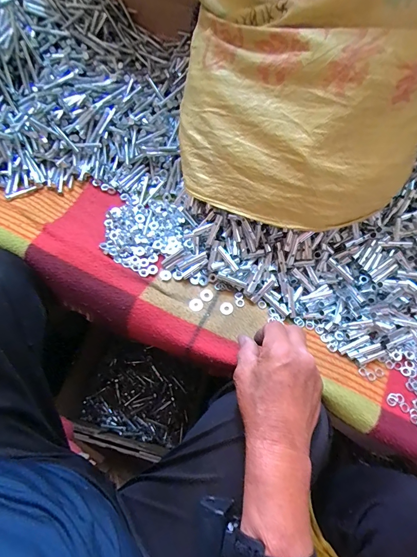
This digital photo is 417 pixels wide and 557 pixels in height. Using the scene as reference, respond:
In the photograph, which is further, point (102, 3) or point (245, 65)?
point (102, 3)

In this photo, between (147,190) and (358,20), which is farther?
(147,190)

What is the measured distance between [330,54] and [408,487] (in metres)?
0.475

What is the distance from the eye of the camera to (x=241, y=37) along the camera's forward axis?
0.372m

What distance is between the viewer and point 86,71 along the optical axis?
1.748 ft

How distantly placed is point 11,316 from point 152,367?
0.382 metres

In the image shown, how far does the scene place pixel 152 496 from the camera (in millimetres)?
383

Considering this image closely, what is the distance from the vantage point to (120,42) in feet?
1.864

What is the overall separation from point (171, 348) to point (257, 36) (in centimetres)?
38.9

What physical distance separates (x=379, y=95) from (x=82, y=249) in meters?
0.408

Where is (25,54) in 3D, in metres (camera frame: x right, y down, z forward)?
(-0.288, -0.351, 0.520)

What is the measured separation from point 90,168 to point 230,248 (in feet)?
0.882

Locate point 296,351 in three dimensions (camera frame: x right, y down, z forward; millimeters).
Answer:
(91, 75, 328)

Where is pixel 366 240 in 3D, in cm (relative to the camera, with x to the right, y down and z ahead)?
(22.9, -5.4, 46.4)

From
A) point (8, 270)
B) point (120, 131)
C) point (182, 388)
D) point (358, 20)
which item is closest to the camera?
point (358, 20)

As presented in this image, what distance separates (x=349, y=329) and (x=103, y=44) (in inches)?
23.96

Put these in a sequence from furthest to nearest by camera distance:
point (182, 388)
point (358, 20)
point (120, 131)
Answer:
point (182, 388)
point (120, 131)
point (358, 20)

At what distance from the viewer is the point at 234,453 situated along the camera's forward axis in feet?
1.122

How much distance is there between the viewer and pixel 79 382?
2.486 feet

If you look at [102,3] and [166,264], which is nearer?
[166,264]

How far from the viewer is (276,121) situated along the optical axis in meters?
0.372

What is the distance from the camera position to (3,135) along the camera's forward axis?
0.521 metres

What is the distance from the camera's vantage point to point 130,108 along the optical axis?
1.728ft
